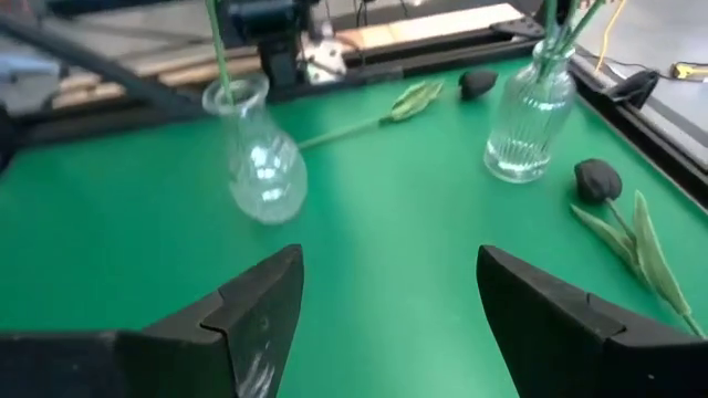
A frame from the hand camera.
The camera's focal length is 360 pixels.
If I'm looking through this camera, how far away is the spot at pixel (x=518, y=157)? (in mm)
~350 millimeters
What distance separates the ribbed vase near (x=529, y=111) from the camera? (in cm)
~31.7 centimeters
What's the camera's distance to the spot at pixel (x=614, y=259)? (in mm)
~304 millimeters
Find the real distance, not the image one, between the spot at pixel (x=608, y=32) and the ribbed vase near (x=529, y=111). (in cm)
~264.1 centimeters
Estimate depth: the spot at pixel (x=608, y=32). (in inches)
~89.7 inches
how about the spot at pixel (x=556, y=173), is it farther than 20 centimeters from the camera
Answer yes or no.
yes
